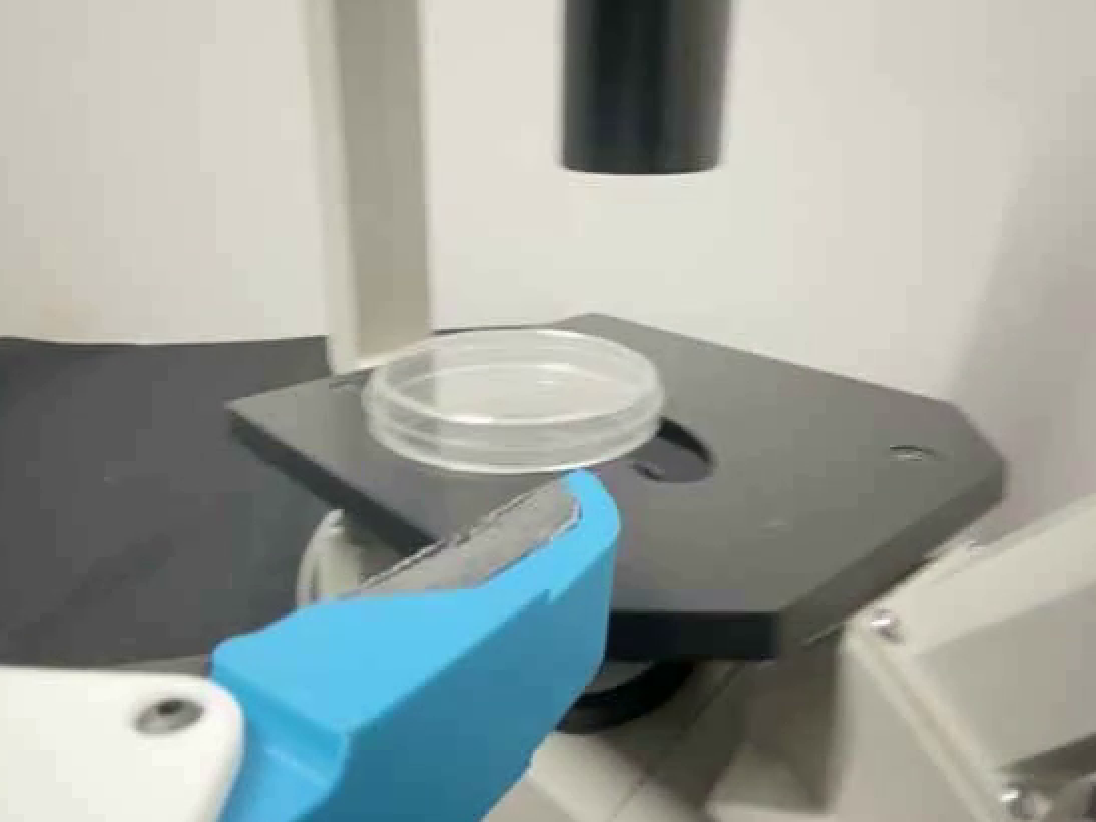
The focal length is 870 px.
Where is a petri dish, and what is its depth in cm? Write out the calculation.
Location: (513, 393)
Edges: (361, 401), (664, 401)
Span in pixels = 664 − 361 = 303 px
Real span ≈ 9.4 cm
Depth = focal length × real span ÷ span in pixels = 870 × 9.4 ÷ 303 = 27.0 cm
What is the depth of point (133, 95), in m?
0.947
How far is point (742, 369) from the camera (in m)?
0.311
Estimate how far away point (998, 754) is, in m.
0.175
